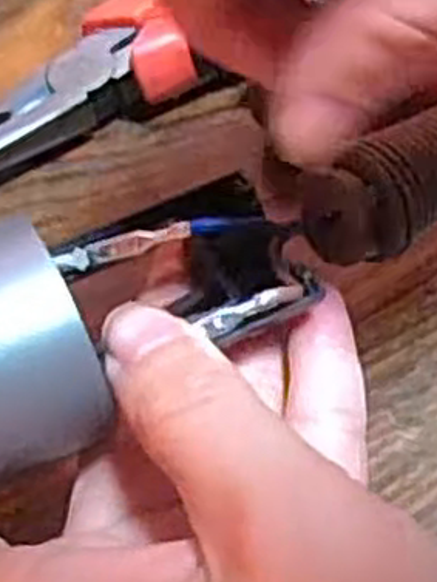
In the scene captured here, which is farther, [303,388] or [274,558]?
[303,388]

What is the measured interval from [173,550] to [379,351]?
7.8 cm

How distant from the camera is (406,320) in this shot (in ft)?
0.724

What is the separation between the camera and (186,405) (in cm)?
15.6

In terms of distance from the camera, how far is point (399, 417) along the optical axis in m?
0.209

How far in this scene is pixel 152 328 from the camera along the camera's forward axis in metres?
0.171

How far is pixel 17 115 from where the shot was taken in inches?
9.87

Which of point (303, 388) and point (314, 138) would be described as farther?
point (303, 388)

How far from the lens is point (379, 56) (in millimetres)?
143

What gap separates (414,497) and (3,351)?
8.2 cm

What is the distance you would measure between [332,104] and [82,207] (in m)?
0.109

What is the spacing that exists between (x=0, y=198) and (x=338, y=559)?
5.67 inches

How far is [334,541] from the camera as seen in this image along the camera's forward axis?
138 millimetres

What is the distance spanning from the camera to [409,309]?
222 millimetres

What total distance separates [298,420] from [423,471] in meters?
0.033

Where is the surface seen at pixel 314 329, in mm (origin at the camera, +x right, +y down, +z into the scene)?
(17, 7, 191)

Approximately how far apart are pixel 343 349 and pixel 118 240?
4.3cm

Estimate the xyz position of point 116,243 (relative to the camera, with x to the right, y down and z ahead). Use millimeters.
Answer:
(-17, -8, 184)

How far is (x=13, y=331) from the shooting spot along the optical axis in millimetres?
164

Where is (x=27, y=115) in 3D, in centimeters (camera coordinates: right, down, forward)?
(-4.3, -4.0, 25.1)
